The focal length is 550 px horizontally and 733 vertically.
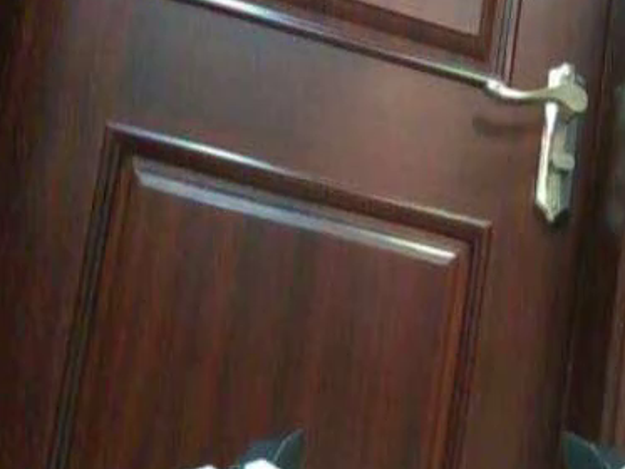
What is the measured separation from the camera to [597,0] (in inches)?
25.19

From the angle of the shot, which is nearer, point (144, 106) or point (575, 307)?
point (575, 307)

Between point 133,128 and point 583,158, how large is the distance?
0.529 metres

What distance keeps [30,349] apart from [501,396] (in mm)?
530

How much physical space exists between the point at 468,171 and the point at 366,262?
0.148 meters

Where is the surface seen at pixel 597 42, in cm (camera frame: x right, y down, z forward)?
(35.4, -18.1, 63.4)

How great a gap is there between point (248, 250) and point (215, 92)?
0.468 feet

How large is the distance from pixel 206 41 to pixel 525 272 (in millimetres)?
426

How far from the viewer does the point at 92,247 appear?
0.657 m

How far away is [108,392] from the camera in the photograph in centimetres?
64.5

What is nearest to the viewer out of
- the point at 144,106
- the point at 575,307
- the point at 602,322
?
the point at 602,322

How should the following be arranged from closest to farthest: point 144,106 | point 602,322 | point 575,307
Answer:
point 602,322
point 575,307
point 144,106

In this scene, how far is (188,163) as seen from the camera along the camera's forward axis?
0.659 m

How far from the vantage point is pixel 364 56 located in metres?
0.655

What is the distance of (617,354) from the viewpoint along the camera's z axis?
510 millimetres

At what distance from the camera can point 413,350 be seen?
2.049ft

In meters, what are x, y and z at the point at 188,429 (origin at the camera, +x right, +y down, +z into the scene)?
(-0.135, 0.165, 0.637)

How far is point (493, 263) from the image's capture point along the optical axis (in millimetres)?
624

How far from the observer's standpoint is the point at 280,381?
2.078 ft

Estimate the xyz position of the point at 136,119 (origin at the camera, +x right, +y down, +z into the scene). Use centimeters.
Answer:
(-19.4, -9.7, 66.6)

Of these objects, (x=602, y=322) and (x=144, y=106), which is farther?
(x=144, y=106)

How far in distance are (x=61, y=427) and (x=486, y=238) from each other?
1.655 ft

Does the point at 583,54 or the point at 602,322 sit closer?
the point at 602,322
